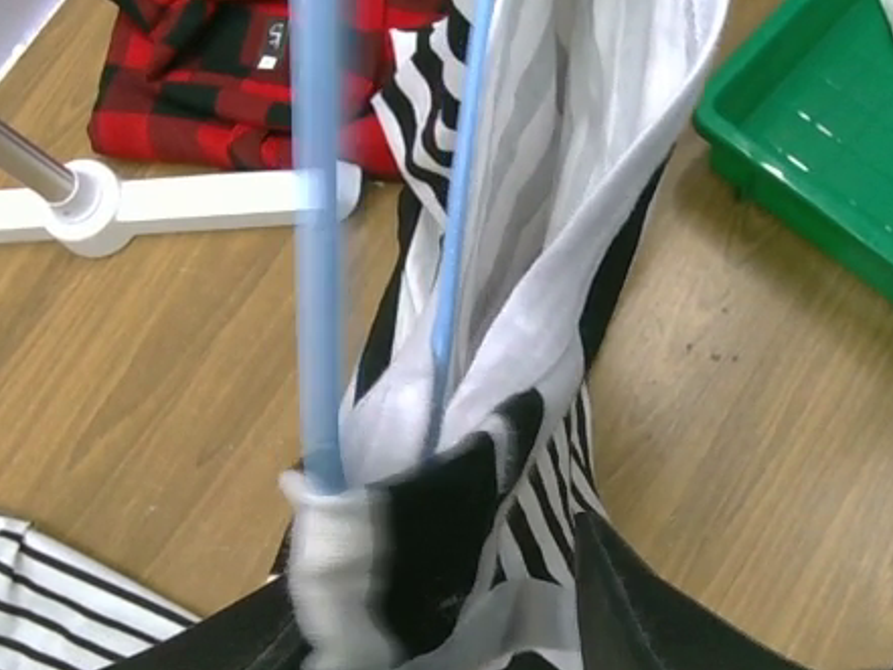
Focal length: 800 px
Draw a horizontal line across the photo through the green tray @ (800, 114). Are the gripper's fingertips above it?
No.
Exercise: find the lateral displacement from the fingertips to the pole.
Left: 272 millimetres.
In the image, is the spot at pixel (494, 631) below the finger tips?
Yes.
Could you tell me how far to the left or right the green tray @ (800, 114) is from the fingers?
Right: 182 millimetres.
